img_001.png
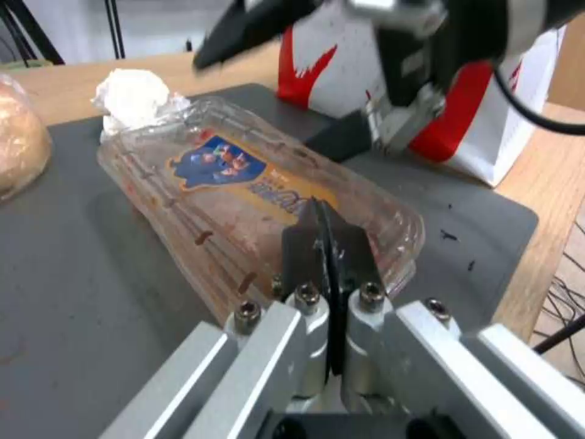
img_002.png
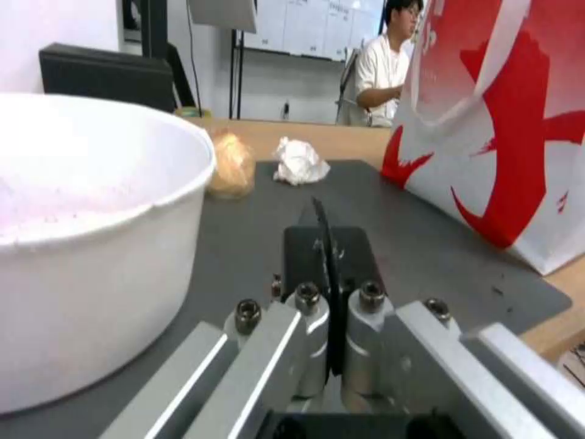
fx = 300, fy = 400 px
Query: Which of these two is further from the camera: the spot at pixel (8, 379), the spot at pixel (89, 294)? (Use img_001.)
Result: the spot at pixel (89, 294)
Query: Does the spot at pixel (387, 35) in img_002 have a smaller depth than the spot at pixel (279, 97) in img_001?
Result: no
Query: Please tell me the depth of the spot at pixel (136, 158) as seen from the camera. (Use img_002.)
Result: roughly 289 mm
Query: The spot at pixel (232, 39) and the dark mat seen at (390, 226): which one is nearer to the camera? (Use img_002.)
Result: the dark mat seen at (390, 226)
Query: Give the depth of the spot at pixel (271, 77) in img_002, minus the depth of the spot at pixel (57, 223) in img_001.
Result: 2848 mm
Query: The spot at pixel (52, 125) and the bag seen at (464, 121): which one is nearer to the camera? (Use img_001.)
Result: the bag seen at (464, 121)
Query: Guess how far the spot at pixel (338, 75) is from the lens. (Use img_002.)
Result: roughly 3395 mm
